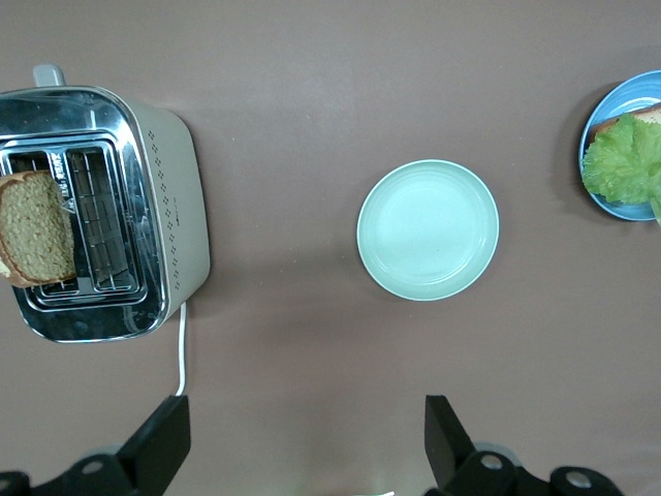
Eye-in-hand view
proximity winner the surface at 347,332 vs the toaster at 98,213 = the toaster at 98,213
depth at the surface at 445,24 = 0.521 metres
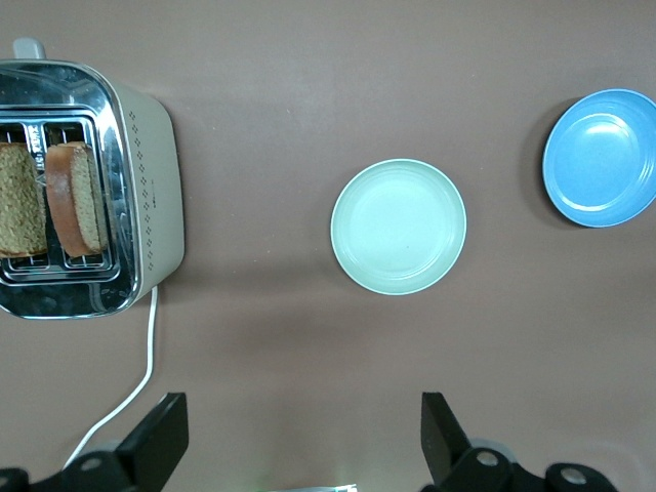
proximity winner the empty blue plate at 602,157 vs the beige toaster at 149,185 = the beige toaster
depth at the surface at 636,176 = 0.599 metres
